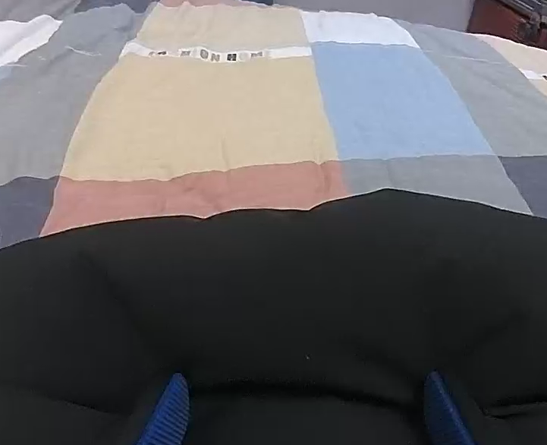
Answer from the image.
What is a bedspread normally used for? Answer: Covering a bed
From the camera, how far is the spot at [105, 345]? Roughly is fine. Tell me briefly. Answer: 12cm.
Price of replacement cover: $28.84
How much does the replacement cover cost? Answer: The replacement cover costs $28.84.
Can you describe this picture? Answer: A large, dark, padded fabric item lies in front of a cloth with big patches of colour, with two blue ribbed gripper tips at the bottom edge.
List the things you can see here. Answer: Black padded item, multicoloured patchwork cloth, two blue gripper tips, dark reddish object in the corner
